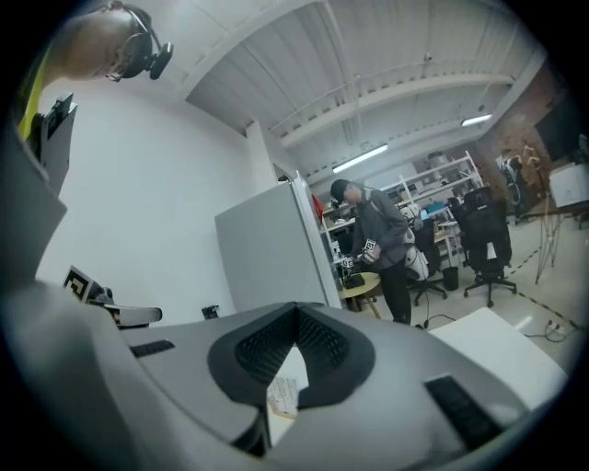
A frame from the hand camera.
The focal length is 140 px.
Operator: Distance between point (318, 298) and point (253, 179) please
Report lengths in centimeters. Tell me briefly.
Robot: Point (318, 298) and point (253, 179) are 132.4 centimeters apart.
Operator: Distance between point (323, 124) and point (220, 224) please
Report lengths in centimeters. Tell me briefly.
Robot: Point (323, 124) and point (220, 224) are 191.4 centimeters apart.
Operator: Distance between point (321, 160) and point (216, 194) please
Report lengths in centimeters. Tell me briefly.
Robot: Point (321, 160) and point (216, 194) are 263.6 centimeters apart.
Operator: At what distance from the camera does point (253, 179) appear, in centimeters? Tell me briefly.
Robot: Point (253, 179) appears at a camera distance of 140.2 centimeters.
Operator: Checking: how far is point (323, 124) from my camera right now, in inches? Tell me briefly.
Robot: From the lens, point (323, 124) is about 64.2 inches away.
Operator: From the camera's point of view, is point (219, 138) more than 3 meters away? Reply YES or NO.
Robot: NO
